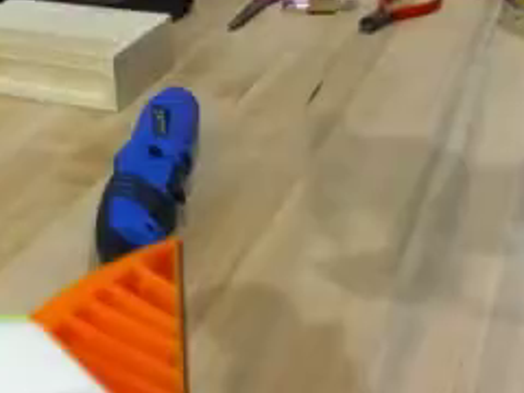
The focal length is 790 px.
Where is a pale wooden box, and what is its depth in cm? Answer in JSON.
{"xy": [49, 49], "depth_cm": 71.4}
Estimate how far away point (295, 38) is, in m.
0.824
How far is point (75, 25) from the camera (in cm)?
73.6
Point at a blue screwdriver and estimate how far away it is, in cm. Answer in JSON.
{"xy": [147, 167], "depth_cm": 52.8}
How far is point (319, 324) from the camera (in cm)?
44.2
